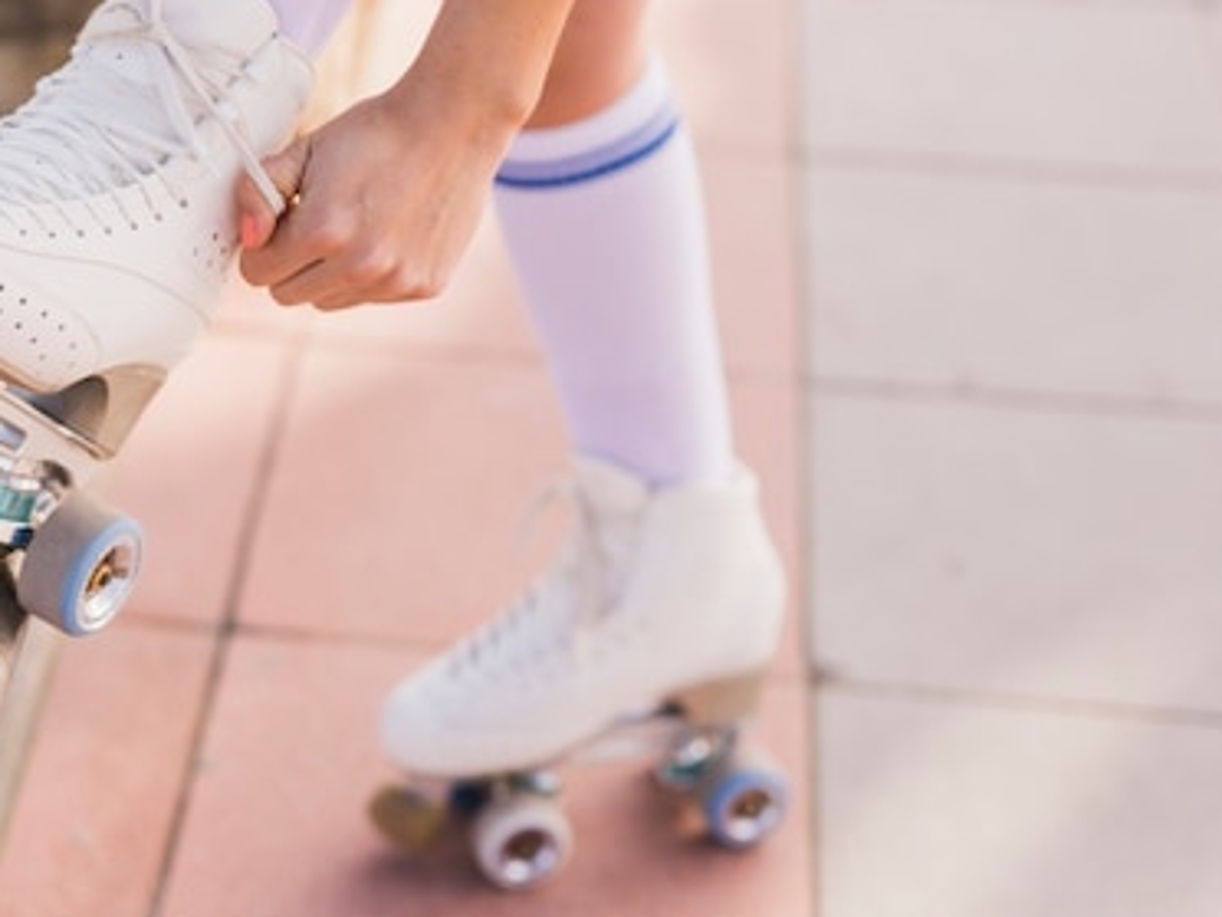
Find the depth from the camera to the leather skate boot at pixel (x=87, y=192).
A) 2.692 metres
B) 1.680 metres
B)
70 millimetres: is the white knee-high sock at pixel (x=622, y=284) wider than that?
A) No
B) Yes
B)
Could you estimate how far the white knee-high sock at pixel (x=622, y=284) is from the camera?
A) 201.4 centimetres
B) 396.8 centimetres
A)
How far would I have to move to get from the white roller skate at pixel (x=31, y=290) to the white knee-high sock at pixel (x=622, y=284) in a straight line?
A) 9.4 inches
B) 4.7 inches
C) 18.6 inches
C)
